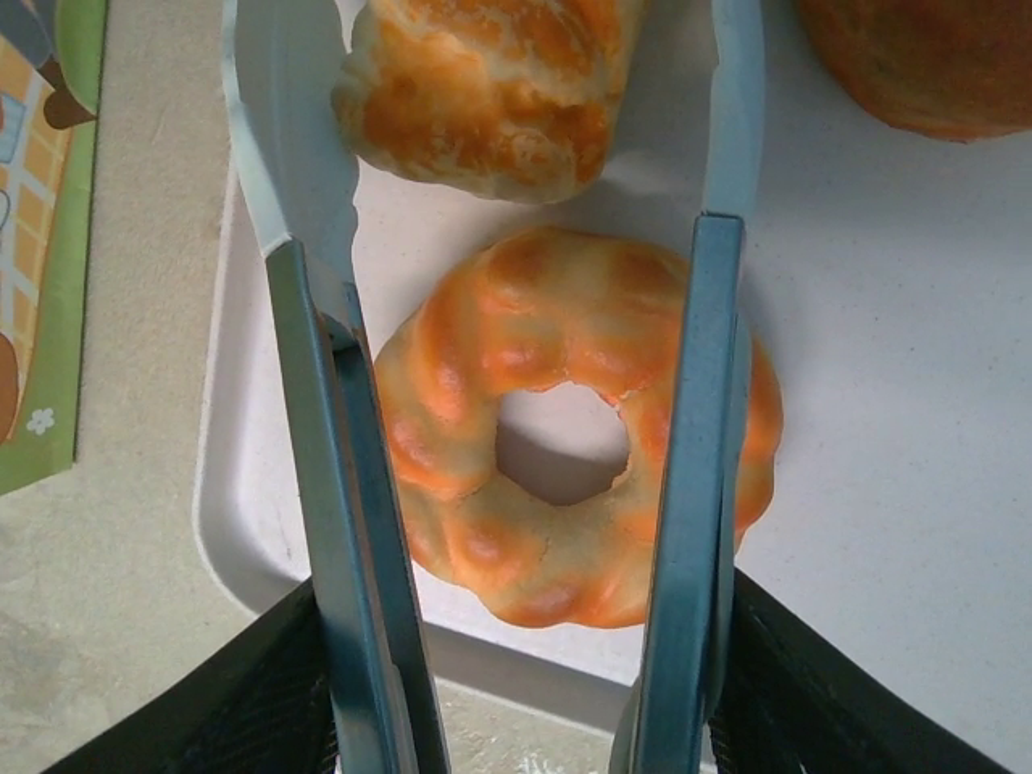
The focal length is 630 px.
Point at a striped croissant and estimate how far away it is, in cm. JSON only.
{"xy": [484, 89], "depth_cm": 12.1}
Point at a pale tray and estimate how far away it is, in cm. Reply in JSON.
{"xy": [903, 403], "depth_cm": 16.2}
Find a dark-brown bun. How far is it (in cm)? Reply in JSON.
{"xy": [936, 57], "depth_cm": 11.6}
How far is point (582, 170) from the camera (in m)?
0.134
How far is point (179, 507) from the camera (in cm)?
20.7
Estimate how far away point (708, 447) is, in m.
0.079
